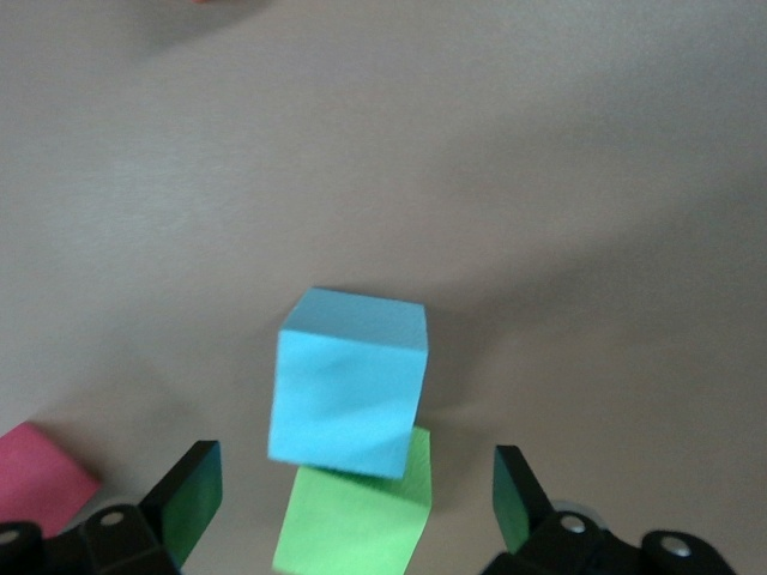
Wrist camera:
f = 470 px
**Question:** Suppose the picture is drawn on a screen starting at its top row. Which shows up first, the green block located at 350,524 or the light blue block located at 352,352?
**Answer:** The light blue block

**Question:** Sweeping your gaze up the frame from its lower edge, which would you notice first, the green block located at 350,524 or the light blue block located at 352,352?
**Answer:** The green block

